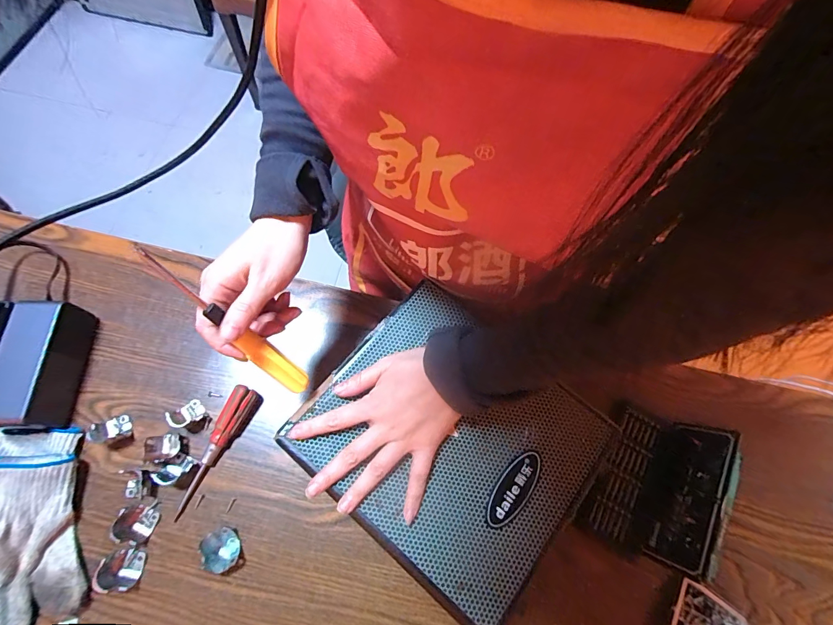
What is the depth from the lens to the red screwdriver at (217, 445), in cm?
38.9
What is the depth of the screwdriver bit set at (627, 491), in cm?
40.7
